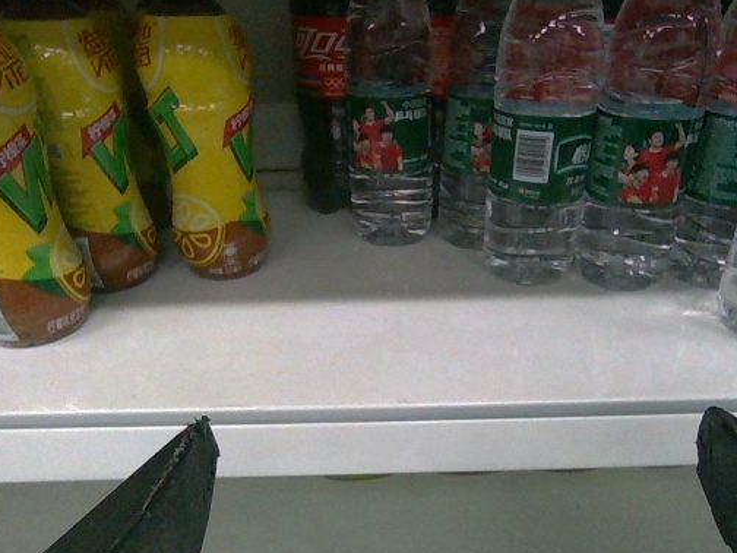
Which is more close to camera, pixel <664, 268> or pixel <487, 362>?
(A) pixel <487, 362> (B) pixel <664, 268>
(A)
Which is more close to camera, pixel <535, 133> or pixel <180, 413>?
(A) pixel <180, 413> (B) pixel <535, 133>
(A)
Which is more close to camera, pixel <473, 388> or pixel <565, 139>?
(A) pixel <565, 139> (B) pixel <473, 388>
(B)
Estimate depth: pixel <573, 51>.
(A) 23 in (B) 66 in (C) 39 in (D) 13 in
(D)
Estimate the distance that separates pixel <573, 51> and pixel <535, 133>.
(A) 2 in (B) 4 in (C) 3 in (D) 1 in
(A)
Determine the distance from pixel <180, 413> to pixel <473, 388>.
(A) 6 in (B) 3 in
(A)
